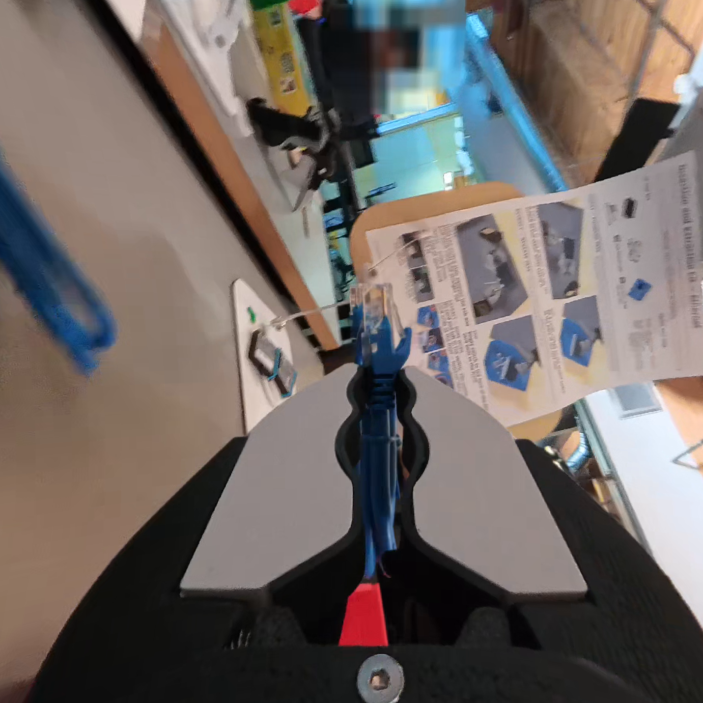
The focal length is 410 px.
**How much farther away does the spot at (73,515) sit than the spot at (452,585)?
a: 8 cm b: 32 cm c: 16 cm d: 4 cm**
c: 16 cm

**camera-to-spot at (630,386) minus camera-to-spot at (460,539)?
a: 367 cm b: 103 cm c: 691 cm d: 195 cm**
a: 367 cm

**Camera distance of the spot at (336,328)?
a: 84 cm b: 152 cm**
a: 84 cm

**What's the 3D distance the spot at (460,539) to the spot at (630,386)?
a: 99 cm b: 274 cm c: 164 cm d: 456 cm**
d: 456 cm

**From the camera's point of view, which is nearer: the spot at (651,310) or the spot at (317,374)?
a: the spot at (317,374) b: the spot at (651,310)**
b: the spot at (651,310)

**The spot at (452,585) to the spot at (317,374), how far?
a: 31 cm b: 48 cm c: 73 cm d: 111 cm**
c: 73 cm

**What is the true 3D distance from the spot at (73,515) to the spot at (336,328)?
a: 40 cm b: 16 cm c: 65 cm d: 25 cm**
c: 65 cm

